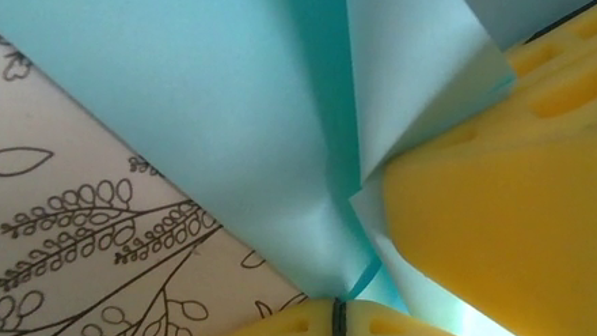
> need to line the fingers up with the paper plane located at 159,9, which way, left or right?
Left, I think.
